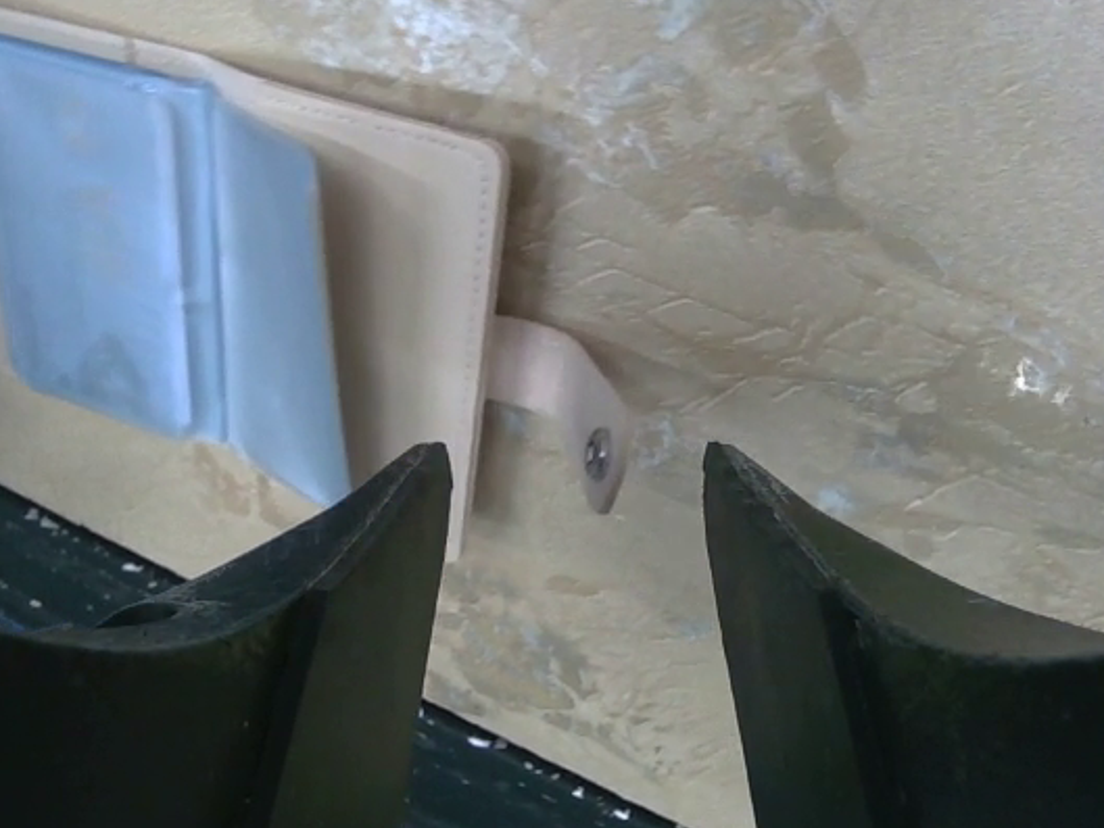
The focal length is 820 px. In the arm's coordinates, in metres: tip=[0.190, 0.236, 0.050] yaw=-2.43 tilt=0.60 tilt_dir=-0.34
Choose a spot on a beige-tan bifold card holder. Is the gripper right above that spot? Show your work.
Beige-tan bifold card holder: pixel (226, 257)
Going straight down, the gripper lands at: (601, 423)
Error right in the picture ~ -0.093 m
Error up in the picture ~ 0.026 m
Picture right, in the arm's axes = (cos(yaw), sin(yaw)) = (cos(-2.43), sin(-2.43)) = (-0.757, -0.653)
Picture up, in the arm's axes = (-sin(yaw), cos(yaw)) = (0.653, -0.757)
Move = error right * picture right + error up * picture up = -0.093 * (-0.757, -0.653) + 0.026 * (0.653, -0.757) = (0.087, 0.041) m
New position = tip + move = (0.190, 0.236) + (0.087, 0.041) = (0.277, 0.277) m
Length of the move = sqrt(0.087**2 + 0.041**2) = 0.096 m
Lined up (within 0.02 m)? 0.096 >= 0.02, so no
